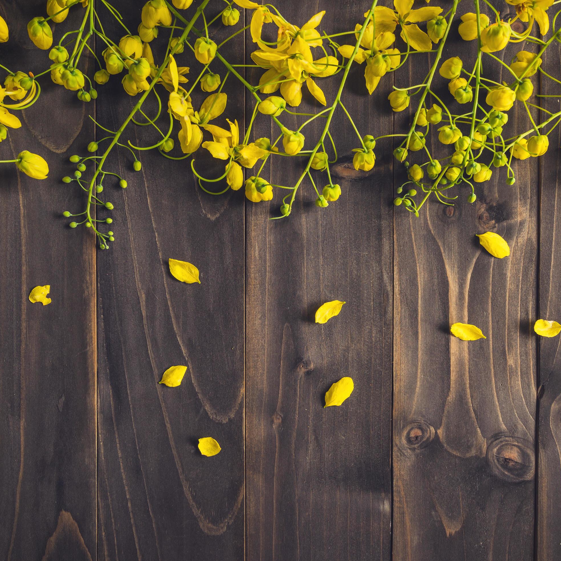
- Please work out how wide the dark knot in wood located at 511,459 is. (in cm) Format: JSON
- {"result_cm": 3.6}
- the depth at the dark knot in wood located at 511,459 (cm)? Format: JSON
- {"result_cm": 45.7}
